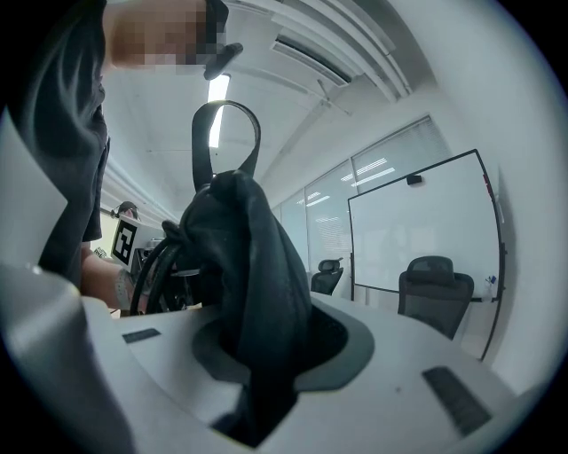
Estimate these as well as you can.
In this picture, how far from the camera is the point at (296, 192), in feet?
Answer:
9.5
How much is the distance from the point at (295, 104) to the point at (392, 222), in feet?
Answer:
7.6
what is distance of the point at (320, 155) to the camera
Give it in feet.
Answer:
7.2
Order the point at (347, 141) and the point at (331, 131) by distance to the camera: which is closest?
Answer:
point at (347, 141)
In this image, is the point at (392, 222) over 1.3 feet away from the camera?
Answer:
Yes
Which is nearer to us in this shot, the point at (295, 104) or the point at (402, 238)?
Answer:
point at (402, 238)
